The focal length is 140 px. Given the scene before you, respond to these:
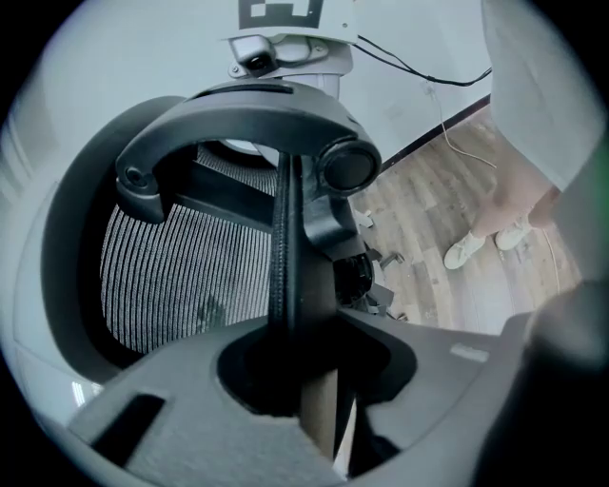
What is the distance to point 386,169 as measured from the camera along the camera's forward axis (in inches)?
42.08

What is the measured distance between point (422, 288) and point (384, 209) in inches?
25.18

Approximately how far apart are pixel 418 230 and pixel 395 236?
166 millimetres

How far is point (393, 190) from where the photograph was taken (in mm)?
1006

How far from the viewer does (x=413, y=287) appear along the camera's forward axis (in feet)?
2.56

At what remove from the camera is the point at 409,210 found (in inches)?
34.89

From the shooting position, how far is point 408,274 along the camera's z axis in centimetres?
82.5

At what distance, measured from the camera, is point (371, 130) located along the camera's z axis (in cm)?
80.8

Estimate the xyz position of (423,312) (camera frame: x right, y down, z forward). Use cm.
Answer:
(71.1, 43.2, 68.6)

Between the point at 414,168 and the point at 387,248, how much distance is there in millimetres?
654

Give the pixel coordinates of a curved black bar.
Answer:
[248,106]

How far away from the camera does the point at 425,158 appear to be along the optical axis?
0.80 metres

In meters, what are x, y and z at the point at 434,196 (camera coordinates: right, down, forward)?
(0.845, -0.306, 0.752)

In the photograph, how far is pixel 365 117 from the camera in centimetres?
72.8

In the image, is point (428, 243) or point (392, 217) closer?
point (428, 243)

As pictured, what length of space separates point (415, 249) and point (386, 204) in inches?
16.48
